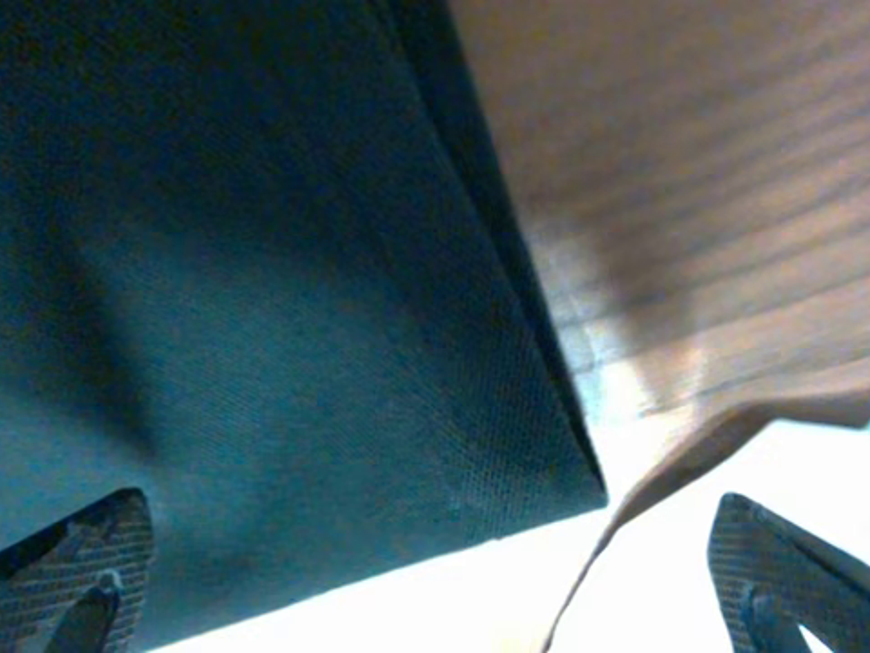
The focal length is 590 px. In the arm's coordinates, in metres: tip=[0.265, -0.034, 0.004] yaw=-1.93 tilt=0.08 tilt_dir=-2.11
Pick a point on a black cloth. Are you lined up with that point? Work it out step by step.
Black cloth: at (198, 300)
Going straight down, the gripper lands at: (419, 467)
Error right in the picture ≈ -0.035 m
Error up in the picture ≈ 0.036 m
Picture right, in the arm's axes = (cos(yaw), sin(yaw)) = (cos(-1.93), sin(-1.93)) = (-0.352, -0.936)
Picture up, in the arm's axes = (-sin(yaw), cos(yaw)) = (0.936, -0.352)
Move = error right × picture right + error up × picture up = -0.035 × (-0.352, -0.936) + 0.036 × (0.936, -0.352) = (0.046, 0.020) m
Target = tip + move = (0.265, -0.034) + (0.046, 0.020) = (0.311, -0.014) m
Length of the move = √(0.046² + 0.020²) = 0.050 m
Lined up (within 0.02 m)? 0.050 ≥ 0.02, so no
